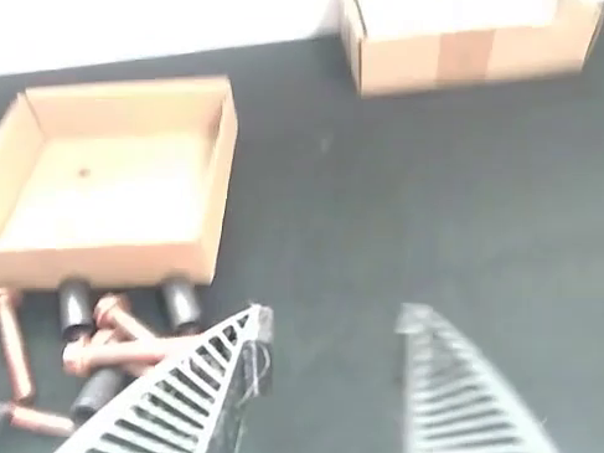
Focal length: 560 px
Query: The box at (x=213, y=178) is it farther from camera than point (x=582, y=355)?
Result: Yes.
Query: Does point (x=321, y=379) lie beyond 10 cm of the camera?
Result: Yes.
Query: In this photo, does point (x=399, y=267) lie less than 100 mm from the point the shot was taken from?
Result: No.
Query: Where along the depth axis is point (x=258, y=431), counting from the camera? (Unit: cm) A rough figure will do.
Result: It's about 27 cm away.
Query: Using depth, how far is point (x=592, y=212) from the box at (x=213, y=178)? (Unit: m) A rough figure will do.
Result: Approximately 0.23 m.
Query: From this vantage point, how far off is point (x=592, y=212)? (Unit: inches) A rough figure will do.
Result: Depth: 14 in.
